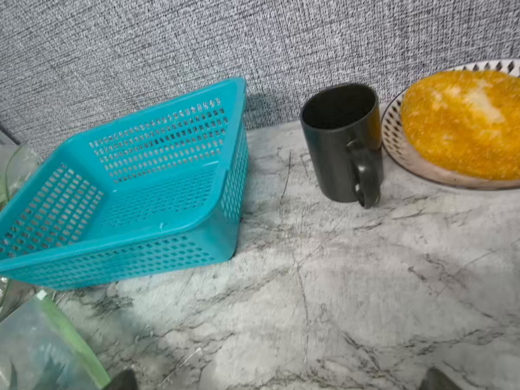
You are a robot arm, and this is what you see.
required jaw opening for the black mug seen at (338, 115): 7.5 cm
